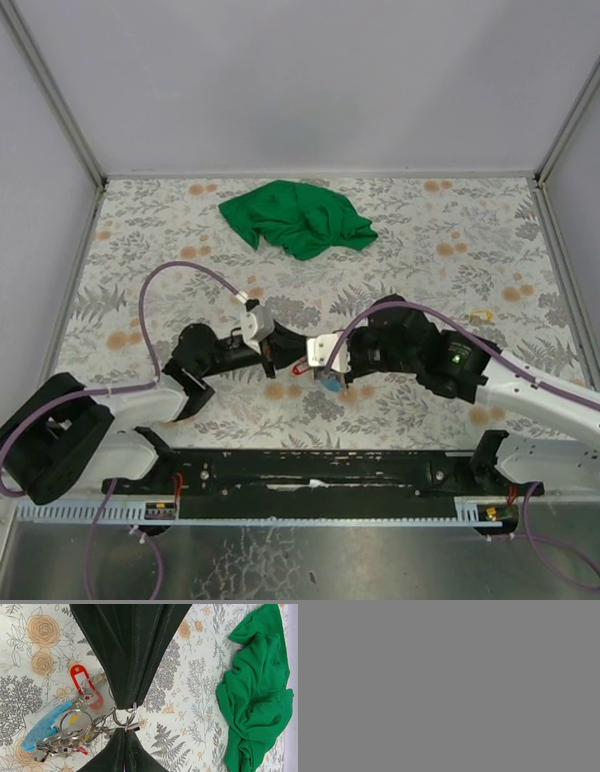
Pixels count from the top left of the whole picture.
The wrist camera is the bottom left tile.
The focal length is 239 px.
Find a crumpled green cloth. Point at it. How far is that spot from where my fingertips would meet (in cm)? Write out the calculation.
Where the fingertips would meet: pixel (125, 734), depth ~ 14.9 cm
Crumpled green cloth: pixel (255, 690), depth ~ 45.5 cm
Ahead = object depth - fingertip depth = 45.5 - 14.9 = 30.6 cm
Right of the fingertips ~ 24.8 cm
Down from the fingertips ~ -4.6 cm
Distance = sqrt(ahead**2 + right**2 + down**2) = sqrt(30.6**2 + 24.8**2 + (-4.6)**2) = 39.7 cm
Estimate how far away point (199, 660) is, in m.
0.429
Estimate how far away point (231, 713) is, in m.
0.448
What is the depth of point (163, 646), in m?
0.135
